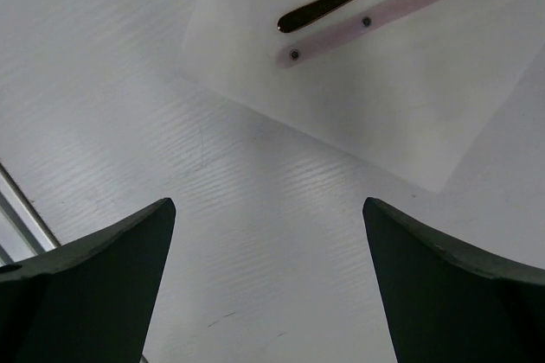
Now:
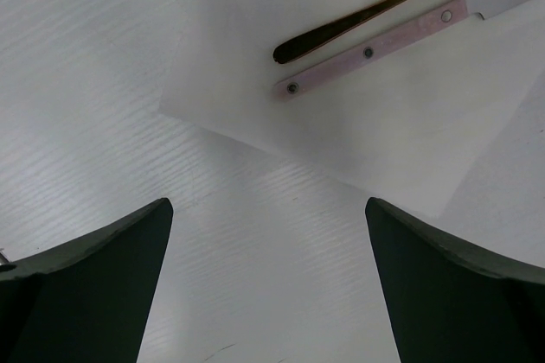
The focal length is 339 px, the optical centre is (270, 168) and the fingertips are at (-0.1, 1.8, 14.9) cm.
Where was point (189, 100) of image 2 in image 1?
[201, 66]
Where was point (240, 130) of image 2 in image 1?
[246, 96]
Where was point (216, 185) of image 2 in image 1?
[224, 149]
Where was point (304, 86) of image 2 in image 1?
[306, 54]
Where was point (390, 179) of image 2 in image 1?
[391, 150]
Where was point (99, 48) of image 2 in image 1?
[123, 18]
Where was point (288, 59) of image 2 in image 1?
[292, 28]
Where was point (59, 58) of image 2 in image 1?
[90, 27]
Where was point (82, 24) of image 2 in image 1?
out of view
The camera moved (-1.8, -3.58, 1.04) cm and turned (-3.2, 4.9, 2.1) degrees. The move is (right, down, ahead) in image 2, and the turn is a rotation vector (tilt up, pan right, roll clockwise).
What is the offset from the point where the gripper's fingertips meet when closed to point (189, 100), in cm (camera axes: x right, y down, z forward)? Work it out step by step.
In image 1: (201, 66)
Lens distortion: small
Corrected for the turn = (201, 66) rotated by (3.2, -4.9, -2.1) degrees = (164, 46)
Parallax in y = 46 - 100 = -54 px
Pixels from centre = 46 - 168 = -122 px
Depth = (focal length × move down - pixels from centre × move ahead) / parallax = (339 × (-3.58) - (-122) × 1.04) / (-54) = (-1213.62 - (-126.88)) / (-54) = -1086.74 / (-54) = 20.1 cm
Right of the camera = (x - centre x) × depth / focal length = (189 - 270) × 20.1 / 339 = -4.8 cm
Down from the camera = (y - centre y) × depth / focal length = (100 - 168) × 20.1 / 339 = -4.0 cm
Offset = (right, down, depth) - fingertips = (-4.8, -4.0, 20.1) - (-0.1, 1.8, 14.9) = (-4.7, -5.8, 5.2) cm
Between the fingers? no
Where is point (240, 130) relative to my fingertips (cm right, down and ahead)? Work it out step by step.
In image 1: (246, 96)
Lens distortion: small
Corrected for the turn = (246, 96) rotated by (3.2, -4.9, -2.1) degrees = (213, 77)
Parallax in y = 77 - 130 = -53 px
Pixels from centre = 77 - 168 = -91 px
Depth = (focal length × move down - pixels from centre × move ahead) / parallax = (339 × (-3.58) - (-91) × 1.04) / (-53) = (-1213.62 - (-94.64)) / (-53) = -1118.98 / (-53) = 21.1 cm
Right of the camera = (x - centre x) × depth / focal length = (240 - 270) × 21.1 / 339 = -1.9 cm
Down from the camera = (y - centre y) × depth / focal length = (130 - 168) × 21.1 / 339 = -2.4 cm
Offset = (right, down, depth) - fingertips = (-1.9, -2.4, 21.1) - (-0.1, 1.8, 14.9) = (-1.8, -4.2, 6.2) cm
Between the fingers? no
